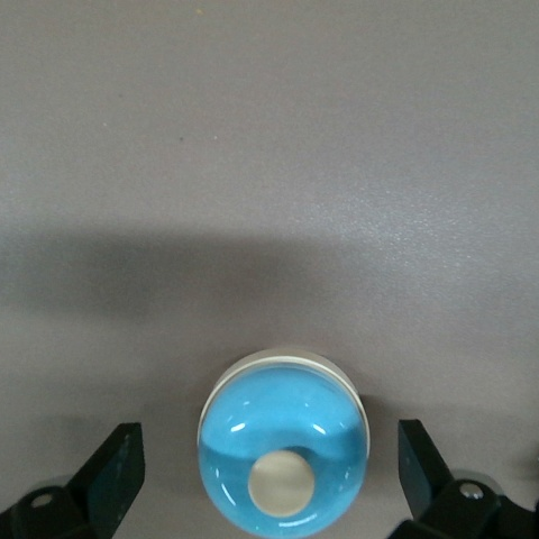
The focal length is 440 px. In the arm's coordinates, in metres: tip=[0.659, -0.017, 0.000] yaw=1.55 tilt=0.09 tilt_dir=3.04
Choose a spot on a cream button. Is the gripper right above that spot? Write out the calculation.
Cream button: at (283, 457)
Spot straight below the gripper: (270, 429)
Error right in the image ≈ 0.005 m
Error up in the image ≈ 0.004 m
Image right, in the arm's axes = (cos(yaw), sin(yaw)) = (cos(1.55), sin(1.55)) = (0.021, 1.000)
Image up, in the arm's axes = (-sin(yaw), cos(yaw)) = (-1.000, 0.021)
Move = error right × image right + error up × image up = 0.005 × (0.021, 1.000) + 0.004 × (-1.000, 0.021) = (-0.004, 0.005) m
Target = tip + move = (0.659, -0.017) + (-0.004, 0.005) = (0.655, -0.012) m
Distance to move = √((-0.004)² + 0.005²) = 0.006 m
Lined up (within 0.02 m)? 0.006 < 0.02, so yes
